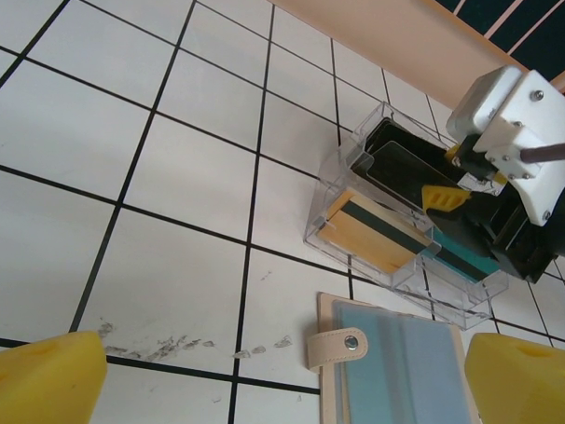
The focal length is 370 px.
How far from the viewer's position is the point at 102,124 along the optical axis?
279mm

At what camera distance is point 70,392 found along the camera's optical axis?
8.0 centimetres

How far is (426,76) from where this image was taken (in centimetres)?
63.1

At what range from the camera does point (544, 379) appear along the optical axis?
6.8 cm

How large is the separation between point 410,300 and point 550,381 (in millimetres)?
298

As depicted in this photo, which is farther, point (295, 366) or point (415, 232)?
point (415, 232)

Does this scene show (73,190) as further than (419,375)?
No

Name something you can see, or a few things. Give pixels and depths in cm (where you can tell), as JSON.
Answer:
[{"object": "metal snap", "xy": [351, 344], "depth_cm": 25.7}, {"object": "clear plastic tray", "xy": [338, 189]}]

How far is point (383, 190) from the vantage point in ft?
1.048

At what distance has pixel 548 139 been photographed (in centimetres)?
18.9

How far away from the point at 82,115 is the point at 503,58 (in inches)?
25.25

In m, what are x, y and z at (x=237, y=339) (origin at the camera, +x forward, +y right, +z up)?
(0.246, -0.030, -0.086)

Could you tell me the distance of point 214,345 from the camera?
0.236 metres

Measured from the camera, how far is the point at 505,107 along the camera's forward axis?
7.23 inches

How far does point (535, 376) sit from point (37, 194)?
0.261m

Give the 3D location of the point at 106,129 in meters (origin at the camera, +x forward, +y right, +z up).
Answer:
(0.280, -0.134, 0.063)

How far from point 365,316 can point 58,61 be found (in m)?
0.321

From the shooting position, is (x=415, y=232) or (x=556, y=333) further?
(x=556, y=333)
